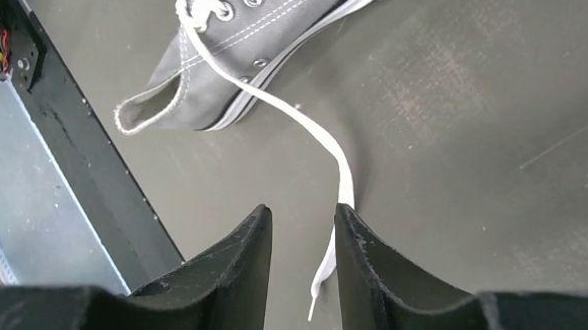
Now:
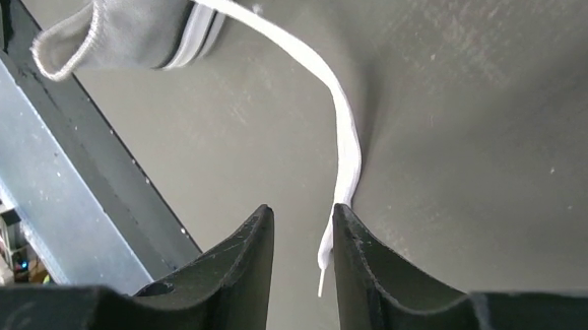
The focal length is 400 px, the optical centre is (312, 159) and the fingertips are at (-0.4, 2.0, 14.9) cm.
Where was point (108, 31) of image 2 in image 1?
[181, 106]
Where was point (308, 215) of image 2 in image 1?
[307, 251]
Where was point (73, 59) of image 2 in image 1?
[148, 121]
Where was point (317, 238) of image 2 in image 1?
[312, 271]
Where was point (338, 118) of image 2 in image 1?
[341, 180]
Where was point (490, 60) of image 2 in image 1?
[446, 153]
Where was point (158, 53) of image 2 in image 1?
[207, 120]
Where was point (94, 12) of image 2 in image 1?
[177, 94]
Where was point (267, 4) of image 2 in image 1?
[292, 95]
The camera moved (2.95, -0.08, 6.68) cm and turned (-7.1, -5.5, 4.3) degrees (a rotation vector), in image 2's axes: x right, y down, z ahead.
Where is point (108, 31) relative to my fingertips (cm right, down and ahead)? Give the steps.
Same point in image 1: (181, 106)
Lens distortion: small
Corrected for the turn = (181, 106) rotated by (7.1, 5.5, -4.3) degrees = (215, 65)
Shift in x = 215 − 108 = 107 px
Pixels from centre = 215 − 312 = -97 px
Depth = (focal length × move right − pixels from centre × move ahead) ÷ shift = (400 × 2.95 − (-97) × 6.68) ÷ 107 = (1180 − (-647.96)) ÷ 107 = 1827.96 ÷ 107 = 17.1 cm
Right of the camera ≈ -8.9 cm
Down from the camera ≈ -5.5 cm
Offset = (right, down, depth) − fingertips = (-8.9, -5.5, 17.1) − (-0.4, 2.0, 14.9) = (-8.5, -7.5, 2.2) cm
If I closed now, would that point be between the fingertips? no
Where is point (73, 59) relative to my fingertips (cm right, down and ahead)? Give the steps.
Same point in image 1: (148, 121)
Lens distortion: small
Corrected for the turn = (148, 121) rotated by (7.1, 5.5, -4.3) degrees = (185, 83)
Shift in x = 185 − 73 = 112 px
Pixels from centre = 185 − 312 = -127 px
Depth = (focal length × move right − pixels from centre × move ahead) ÷ shift = (400 × 2.95 − (-127) × 6.68) ÷ 112 = (1180 − (-848.36)) ÷ 112 = 2028.36 ÷ 112 = 18.1 cm
Right of the camera ≈ -11.0 cm
Down from the camera ≈ -4.6 cm
Offset = (right, down, depth) − fingertips = (-11.0, -4.6, 18.1) − (-0.4, 2.0, 14.9) = (-10.6, -6.6, 3.2) cm
If I closed now, would that point be between the fingertips? no
